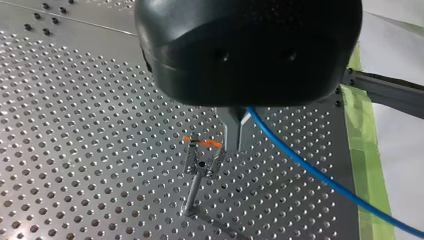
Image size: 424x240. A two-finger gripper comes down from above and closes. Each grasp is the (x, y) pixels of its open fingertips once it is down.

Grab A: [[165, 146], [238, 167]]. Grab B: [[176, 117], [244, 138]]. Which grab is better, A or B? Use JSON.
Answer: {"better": "A", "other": "misses"}

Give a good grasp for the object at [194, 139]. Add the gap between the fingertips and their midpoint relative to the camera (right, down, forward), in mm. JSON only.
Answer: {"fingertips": [[170, 153], [234, 161]], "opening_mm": 57, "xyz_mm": [-11, 25, 267]}

